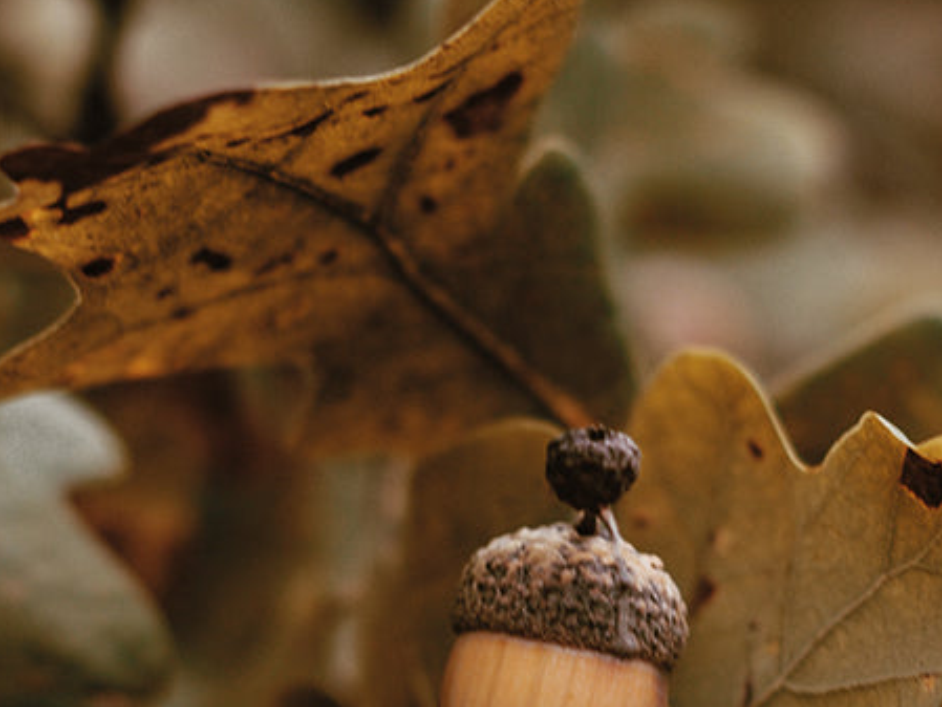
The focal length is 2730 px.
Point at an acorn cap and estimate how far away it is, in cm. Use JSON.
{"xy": [573, 594], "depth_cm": 19.0}
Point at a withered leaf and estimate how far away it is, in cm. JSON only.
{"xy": [338, 238], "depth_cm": 20.6}
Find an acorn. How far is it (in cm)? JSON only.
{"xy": [559, 655], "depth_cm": 18.8}
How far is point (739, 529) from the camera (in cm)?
20.3
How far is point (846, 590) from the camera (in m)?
0.192
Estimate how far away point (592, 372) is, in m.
0.220
